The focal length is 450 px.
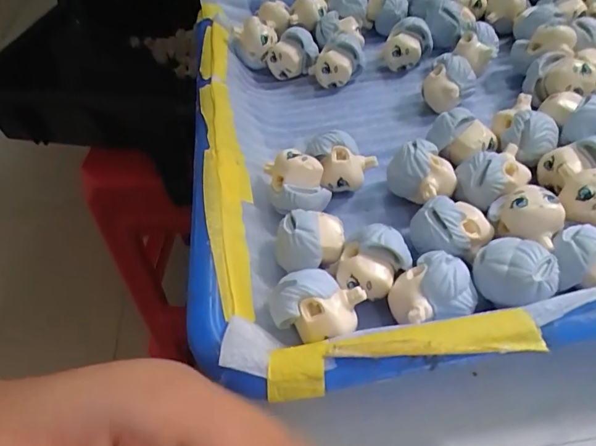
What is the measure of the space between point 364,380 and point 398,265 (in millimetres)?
45

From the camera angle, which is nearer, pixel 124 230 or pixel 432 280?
pixel 432 280

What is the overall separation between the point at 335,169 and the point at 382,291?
0.184 feet

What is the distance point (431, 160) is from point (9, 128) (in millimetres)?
701

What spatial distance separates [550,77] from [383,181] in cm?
8.9

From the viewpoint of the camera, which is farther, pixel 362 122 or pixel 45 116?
pixel 45 116

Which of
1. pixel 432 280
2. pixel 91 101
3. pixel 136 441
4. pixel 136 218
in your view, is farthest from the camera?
pixel 136 218

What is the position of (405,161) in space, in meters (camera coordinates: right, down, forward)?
(0.042, -0.024, 0.175)

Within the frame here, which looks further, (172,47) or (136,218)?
(172,47)

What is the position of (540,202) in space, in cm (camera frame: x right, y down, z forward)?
(8.1, -0.7, 15.0)

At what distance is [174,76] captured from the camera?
29.72 inches

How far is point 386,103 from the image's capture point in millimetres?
226

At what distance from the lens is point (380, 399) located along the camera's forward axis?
12.2cm

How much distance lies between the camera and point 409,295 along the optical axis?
0.463 feet

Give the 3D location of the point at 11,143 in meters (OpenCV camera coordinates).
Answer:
(-1.160, -0.321, 1.804)

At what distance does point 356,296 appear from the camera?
0.459ft

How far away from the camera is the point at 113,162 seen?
62.8 centimetres

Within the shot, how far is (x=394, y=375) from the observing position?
0.120 metres

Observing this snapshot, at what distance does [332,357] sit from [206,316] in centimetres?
4.0

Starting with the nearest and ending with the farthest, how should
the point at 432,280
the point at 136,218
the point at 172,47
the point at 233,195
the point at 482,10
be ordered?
1. the point at 432,280
2. the point at 233,195
3. the point at 482,10
4. the point at 136,218
5. the point at 172,47

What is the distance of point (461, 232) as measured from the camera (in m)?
0.153

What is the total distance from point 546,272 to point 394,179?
6.8cm

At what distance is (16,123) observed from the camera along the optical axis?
25.38 inches
